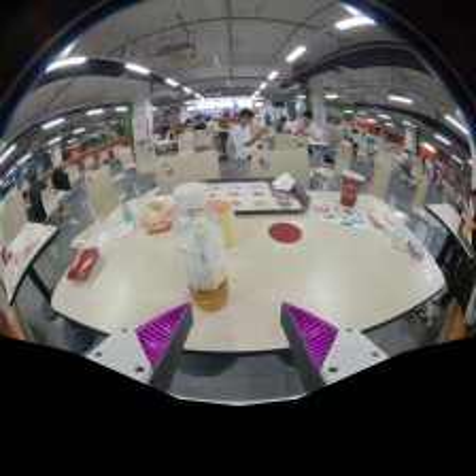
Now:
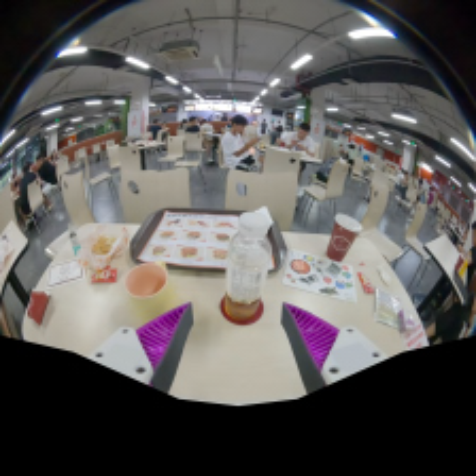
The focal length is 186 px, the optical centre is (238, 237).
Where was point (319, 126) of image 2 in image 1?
[321, 113]
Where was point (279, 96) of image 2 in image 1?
[278, 88]
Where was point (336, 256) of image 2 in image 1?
[348, 202]
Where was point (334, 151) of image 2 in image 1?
[338, 137]
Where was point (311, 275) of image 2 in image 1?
[331, 214]
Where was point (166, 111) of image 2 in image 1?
[168, 113]
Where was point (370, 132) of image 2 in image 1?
[371, 116]
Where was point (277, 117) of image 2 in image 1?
[279, 109]
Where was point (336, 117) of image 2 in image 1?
[337, 104]
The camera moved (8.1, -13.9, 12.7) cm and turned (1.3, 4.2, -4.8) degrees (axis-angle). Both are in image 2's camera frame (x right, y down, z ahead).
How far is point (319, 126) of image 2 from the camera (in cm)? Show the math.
Match in image 1: (321, 113)
Lens distortion: too large to triangulate
Depth by eye ≈ 538.9 cm
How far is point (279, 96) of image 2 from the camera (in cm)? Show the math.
Match in image 1: (278, 88)
Lens distortion: too large to triangulate
Depth by eye ≈ 586.4 cm
